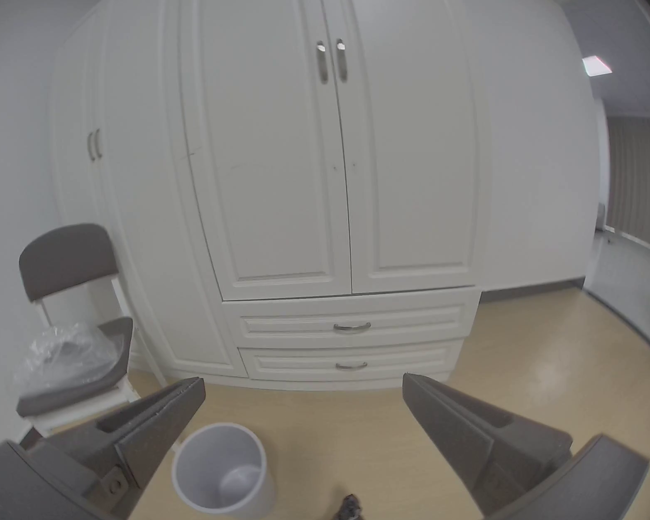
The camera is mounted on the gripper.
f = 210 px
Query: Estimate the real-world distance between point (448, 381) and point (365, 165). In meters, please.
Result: 0.857m
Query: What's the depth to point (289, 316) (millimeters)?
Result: 619mm
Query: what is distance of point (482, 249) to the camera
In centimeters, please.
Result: 55.0cm
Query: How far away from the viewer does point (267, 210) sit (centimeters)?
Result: 52.8cm
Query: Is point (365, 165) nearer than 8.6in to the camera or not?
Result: Nope
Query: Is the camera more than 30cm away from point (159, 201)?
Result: Yep
